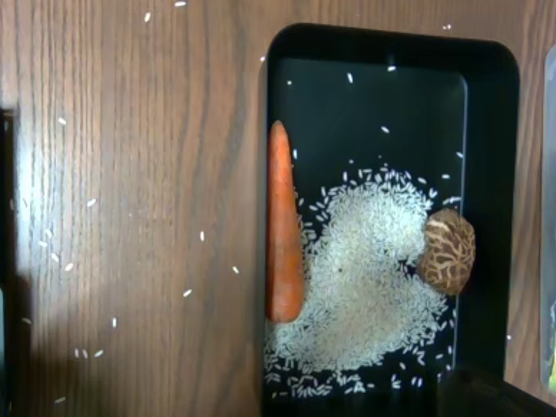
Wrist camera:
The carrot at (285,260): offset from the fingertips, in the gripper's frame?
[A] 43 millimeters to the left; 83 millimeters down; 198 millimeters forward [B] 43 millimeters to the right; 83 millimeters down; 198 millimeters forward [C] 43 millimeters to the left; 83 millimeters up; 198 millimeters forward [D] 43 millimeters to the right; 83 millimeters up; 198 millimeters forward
B
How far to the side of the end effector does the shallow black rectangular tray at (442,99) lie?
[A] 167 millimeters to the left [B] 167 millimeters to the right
B
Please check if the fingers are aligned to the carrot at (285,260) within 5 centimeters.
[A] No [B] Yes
A
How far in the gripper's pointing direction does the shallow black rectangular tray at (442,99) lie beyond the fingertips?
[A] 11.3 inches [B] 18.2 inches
A
